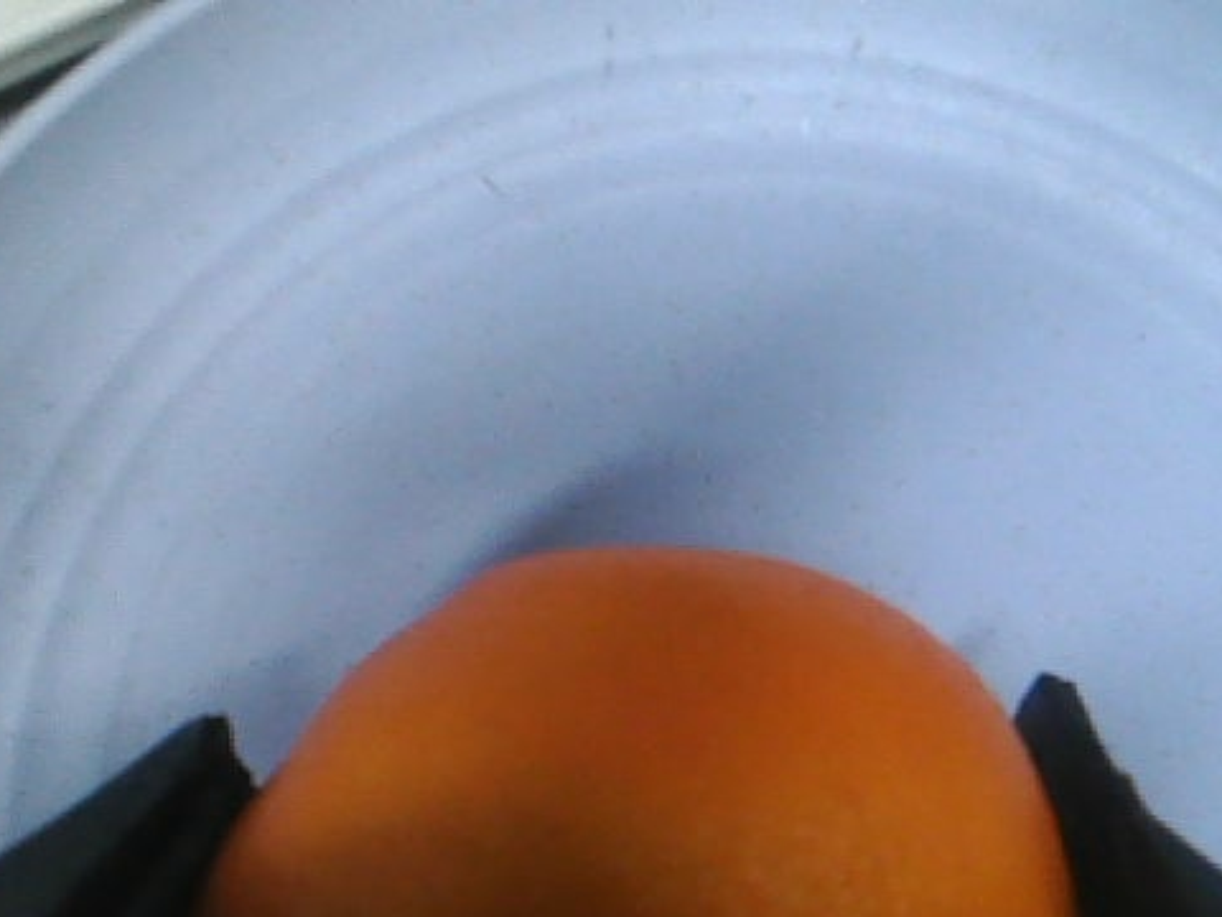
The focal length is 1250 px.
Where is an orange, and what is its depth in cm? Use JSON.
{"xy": [665, 829], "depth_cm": 8.3}
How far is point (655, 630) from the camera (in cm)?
9.4
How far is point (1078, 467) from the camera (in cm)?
16.6
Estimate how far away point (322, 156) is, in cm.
15.6
